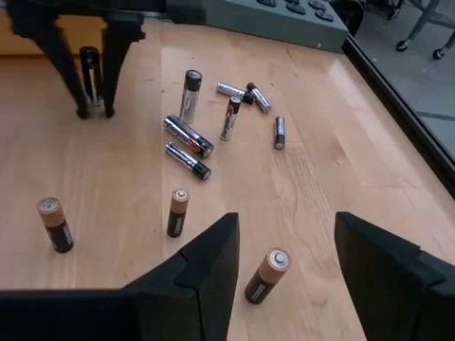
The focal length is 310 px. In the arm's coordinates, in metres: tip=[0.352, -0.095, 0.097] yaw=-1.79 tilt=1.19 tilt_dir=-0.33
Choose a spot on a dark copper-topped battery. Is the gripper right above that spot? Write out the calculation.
Dark copper-topped battery: pixel (265, 275)
Where the gripper would land: (226, 330)
Gap right in the picture ≈ 0.013 m
Gap up in the picture ≈ 0.017 m
Picture right, in the arm's axes = (cos(yaw), sin(yaw)) = (cos(-1.79), sin(-1.79)) = (-0.217, -0.976)
Picture up, in the arm's axes = (-sin(yaw), cos(yaw)) = (0.976, -0.217)
Move = gap right × picture right + gap up × picture up = 0.013 × (-0.217, -0.976) + 0.017 × (0.976, -0.217) = (0.014, -0.016) m
Goal = tip + move = (0.352, -0.095) + (0.014, -0.016) = (0.366, -0.111) m
Distance to move = √(0.014² + (-0.016)²) = 0.021 m
Lined up (within 0.02 m)? 0.021 ≥ 0.02, so no
